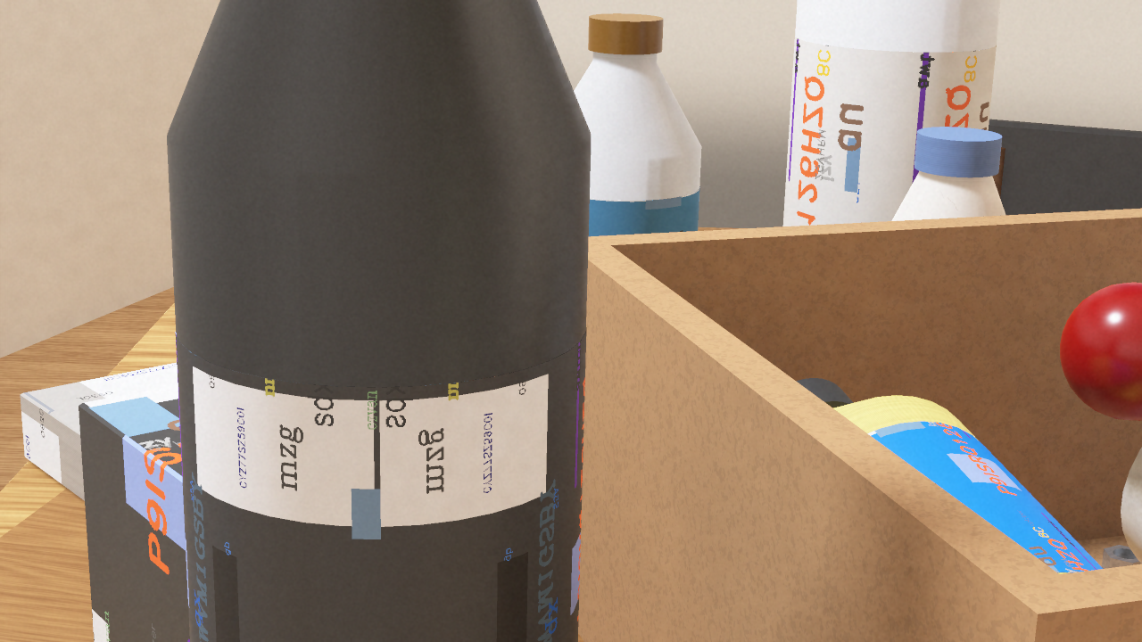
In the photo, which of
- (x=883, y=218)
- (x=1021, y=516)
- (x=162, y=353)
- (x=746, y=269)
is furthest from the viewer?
(x=162, y=353)

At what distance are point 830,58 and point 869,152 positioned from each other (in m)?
0.044

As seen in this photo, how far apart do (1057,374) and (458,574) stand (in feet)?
1.080

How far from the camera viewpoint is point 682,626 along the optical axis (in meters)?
0.418

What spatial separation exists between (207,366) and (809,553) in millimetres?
135

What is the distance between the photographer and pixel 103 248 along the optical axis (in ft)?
13.080

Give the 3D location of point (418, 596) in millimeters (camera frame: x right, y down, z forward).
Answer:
(-26, 48, 281)

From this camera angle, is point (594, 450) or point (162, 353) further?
point (162, 353)

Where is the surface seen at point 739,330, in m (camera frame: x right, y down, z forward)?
(0.053, 0.003, 0.512)

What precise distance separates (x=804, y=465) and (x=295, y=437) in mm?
118

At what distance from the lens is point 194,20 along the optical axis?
422.5cm

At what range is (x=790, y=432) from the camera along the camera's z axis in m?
0.347

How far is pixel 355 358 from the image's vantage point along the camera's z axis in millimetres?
268

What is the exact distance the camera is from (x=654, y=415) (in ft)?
1.404

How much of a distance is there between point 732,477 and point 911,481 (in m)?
0.072

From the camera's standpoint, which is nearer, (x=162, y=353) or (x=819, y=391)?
(x=819, y=391)

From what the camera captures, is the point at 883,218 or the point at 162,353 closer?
the point at 883,218

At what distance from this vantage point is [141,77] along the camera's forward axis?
404.5 cm

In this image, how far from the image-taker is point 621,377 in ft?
1.482

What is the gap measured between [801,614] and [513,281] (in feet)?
0.384

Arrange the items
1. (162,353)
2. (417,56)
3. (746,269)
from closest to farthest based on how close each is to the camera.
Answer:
(417,56) < (746,269) < (162,353)

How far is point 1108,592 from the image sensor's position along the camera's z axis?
0.269 m

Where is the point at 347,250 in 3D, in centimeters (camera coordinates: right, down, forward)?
(-3.6, -1.1, 26.3)
